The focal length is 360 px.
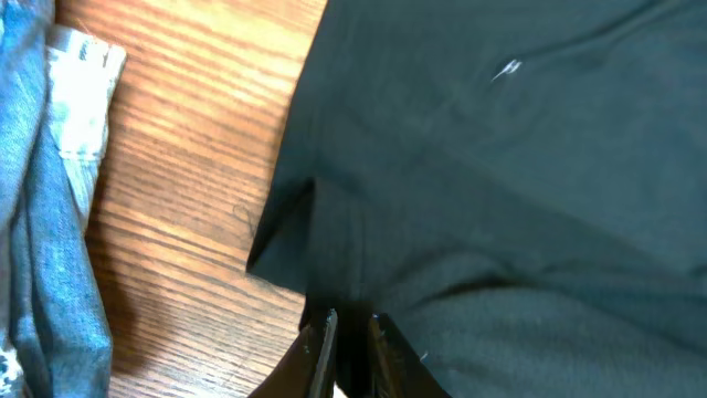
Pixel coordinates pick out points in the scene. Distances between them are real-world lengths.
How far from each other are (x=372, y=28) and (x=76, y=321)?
0.204m

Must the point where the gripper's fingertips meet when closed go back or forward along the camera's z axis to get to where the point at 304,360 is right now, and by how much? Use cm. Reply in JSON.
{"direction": "back", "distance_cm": 3.1}

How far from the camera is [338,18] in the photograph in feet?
0.657

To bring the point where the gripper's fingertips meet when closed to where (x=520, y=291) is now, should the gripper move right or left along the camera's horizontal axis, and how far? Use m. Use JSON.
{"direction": "right", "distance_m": 0.099}

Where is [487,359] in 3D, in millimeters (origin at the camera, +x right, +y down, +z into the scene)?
(77, 93, 207)

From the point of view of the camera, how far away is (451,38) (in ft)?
0.681

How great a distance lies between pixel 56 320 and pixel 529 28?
28.6 cm

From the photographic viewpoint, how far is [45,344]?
6.03 inches

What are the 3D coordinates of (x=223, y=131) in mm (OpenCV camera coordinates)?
(-71, -37, 193)

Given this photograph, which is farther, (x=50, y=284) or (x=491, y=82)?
(x=491, y=82)

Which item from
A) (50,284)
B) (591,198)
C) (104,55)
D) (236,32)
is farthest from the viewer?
(591,198)

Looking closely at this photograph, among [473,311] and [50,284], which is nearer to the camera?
[50,284]

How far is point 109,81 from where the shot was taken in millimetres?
163

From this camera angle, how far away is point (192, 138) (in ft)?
0.627

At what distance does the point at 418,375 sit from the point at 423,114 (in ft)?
0.547

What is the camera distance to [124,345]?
18.7 centimetres

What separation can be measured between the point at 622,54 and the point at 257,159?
22.9cm

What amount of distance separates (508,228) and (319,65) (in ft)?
0.470

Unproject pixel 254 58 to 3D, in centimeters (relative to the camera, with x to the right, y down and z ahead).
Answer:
(-5.4, -7.7, 19.5)

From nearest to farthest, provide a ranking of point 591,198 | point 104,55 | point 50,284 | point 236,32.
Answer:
point 50,284
point 104,55
point 236,32
point 591,198

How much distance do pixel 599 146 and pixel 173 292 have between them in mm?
261

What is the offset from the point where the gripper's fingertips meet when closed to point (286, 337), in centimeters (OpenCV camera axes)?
(-3.7, 4.2, 10.2)

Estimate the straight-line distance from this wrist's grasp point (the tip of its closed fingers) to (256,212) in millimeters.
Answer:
116

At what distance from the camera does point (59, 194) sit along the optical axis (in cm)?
15.3

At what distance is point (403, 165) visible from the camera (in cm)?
20.4

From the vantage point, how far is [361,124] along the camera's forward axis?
0.200m

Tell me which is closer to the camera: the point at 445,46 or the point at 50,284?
the point at 50,284
